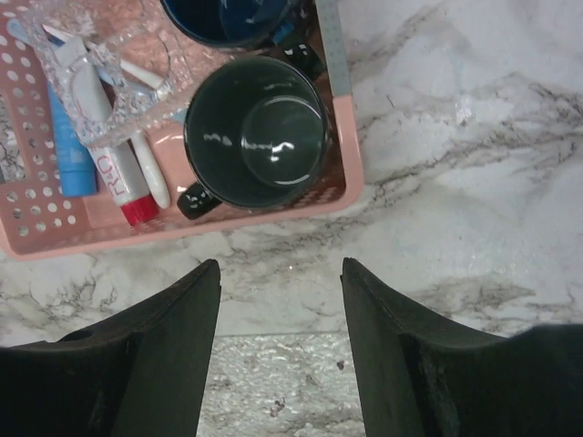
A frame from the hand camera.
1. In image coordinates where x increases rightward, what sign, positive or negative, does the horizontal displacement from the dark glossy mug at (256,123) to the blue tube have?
negative
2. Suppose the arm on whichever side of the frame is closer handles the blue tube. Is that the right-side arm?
no
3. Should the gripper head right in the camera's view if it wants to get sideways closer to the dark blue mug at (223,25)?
no
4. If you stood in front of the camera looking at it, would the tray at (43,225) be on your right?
yes
